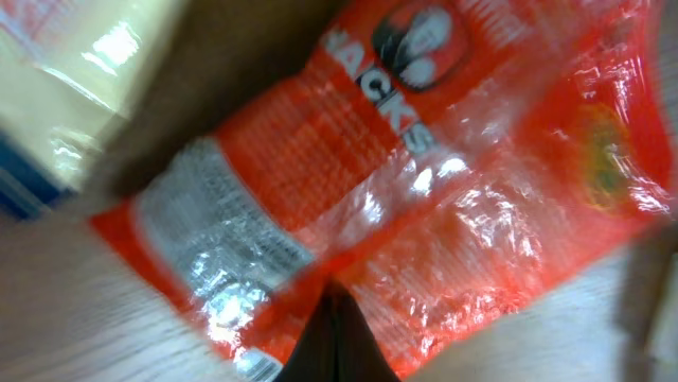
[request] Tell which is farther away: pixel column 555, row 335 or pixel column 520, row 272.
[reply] pixel column 555, row 335
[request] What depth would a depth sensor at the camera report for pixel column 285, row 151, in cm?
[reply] 7.9 cm
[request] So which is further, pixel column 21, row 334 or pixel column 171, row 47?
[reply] pixel column 21, row 334
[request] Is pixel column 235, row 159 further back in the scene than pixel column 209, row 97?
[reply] no
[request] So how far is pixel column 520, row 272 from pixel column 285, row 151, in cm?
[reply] 7.3 cm
